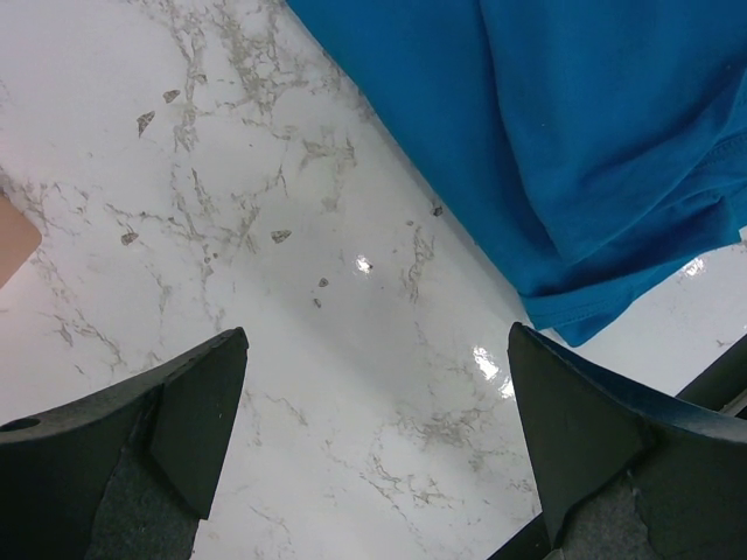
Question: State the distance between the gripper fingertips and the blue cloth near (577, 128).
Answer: 14.6 centimeters

